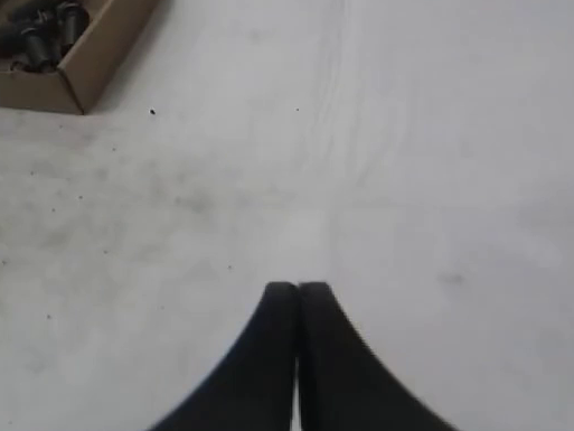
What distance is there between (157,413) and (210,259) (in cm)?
7.8

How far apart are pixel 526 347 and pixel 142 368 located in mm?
176

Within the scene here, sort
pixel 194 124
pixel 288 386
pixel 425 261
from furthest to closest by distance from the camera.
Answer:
pixel 194 124 > pixel 425 261 > pixel 288 386

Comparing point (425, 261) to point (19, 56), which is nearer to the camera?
point (425, 261)

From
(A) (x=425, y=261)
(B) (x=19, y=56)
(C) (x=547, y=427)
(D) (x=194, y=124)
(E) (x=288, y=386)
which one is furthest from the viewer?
(B) (x=19, y=56)

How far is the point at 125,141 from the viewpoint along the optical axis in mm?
351

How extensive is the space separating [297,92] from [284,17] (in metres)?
0.08

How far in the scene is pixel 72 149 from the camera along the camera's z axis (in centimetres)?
35.3

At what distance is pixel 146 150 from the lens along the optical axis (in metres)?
0.34

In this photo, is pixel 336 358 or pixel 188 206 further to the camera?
pixel 188 206

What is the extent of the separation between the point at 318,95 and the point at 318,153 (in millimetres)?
49

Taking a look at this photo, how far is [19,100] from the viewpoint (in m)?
0.37

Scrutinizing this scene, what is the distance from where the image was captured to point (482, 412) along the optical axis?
0.779ft

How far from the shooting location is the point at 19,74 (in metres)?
0.35

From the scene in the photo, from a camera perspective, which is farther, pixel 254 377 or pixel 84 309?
pixel 84 309

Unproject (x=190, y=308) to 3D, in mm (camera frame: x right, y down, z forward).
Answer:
(-48, 46, 281)

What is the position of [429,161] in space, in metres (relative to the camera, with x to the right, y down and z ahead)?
(0.082, -0.031, 0.313)

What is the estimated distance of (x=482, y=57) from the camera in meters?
0.35

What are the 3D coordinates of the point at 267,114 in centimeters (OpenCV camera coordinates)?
(-1.2, -6.5, 34.9)

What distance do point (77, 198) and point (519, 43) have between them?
29.9 centimetres

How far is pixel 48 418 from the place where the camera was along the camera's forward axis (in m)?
0.26

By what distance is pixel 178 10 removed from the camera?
1.390ft

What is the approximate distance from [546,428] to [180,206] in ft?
0.69
